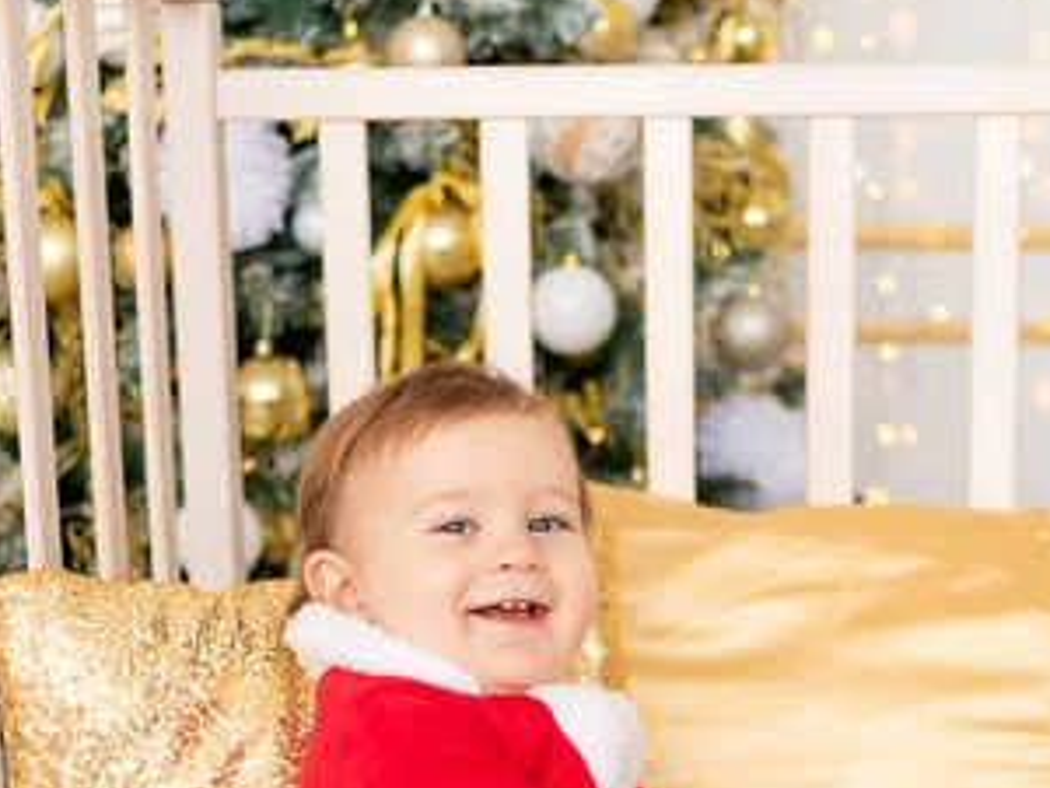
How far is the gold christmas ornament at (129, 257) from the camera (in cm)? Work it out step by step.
Endpoints: (132, 226), (132, 291)
Actual size ≈ 6.2 cm
Apparent size = 291 − 226 = 65 px
Focal length ≈ 1990 px
Distance = focal length × actual size / apparent size = 1990 × 6.2 / 65 = 189.8 cm
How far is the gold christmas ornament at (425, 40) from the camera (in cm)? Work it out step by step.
Endpoints: (384, 48), (465, 48)
Actual size ≈ 7.7 cm
Apparent size = 465 − 384 = 81 px
Distance = focal length × actual size / apparent size = 1990 × 7.7 / 81 = 189.2 cm
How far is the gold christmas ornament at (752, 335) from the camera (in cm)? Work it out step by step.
Endpoints: (712, 334), (792, 334)
Actual size ≈ 8.7 cm
Apparent size = 792 − 712 = 80 px
Distance = focal length × actual size / apparent size = 1990 × 8.7 / 80 = 216.4 cm
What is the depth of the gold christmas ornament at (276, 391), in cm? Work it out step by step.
Endpoints: (264, 340), (264, 442)
Actual size ≈ 9.9 cm
Apparent size = 442 − 340 = 102 px
Distance = focal length × actual size / apparent size = 1990 × 9.9 / 102 = 193.1 cm
